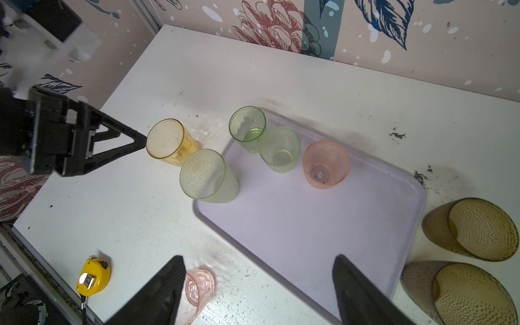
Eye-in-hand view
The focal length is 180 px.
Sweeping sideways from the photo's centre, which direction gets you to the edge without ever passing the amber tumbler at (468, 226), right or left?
left
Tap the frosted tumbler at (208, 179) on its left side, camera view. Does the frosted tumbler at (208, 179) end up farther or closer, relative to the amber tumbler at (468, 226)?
closer
